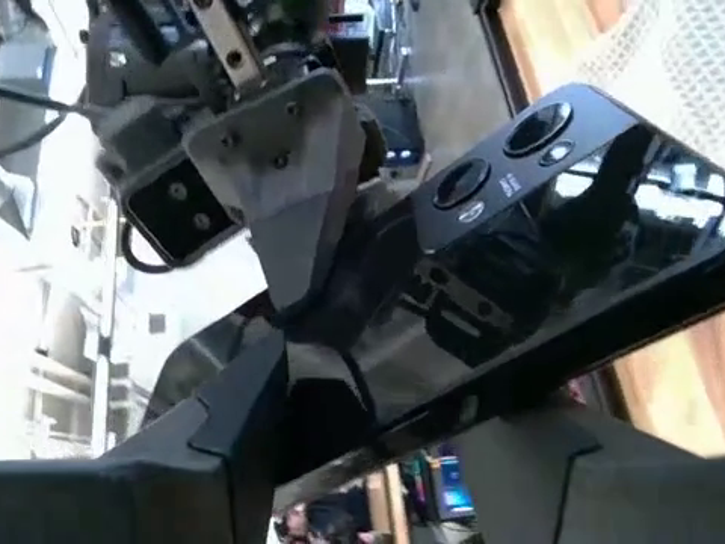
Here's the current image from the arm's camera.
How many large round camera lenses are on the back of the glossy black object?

Two lenses

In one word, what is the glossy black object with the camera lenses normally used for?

Calling

Pick the farther one: point (278, 369) or point (147, 352).

Point (147, 352)

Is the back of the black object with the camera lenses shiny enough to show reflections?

Yes, its glossy back shows reflections.

For my depth test, please say which of point (142, 349) and point (26, 298) is the farther object.

Point (142, 349)

Camera distance of the black phone at pixel (579, 227)?

~0.09m

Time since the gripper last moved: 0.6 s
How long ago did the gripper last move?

0.6 seconds ago

Point (240, 499) and point (109, 386): which is further from the camera?

Point (109, 386)

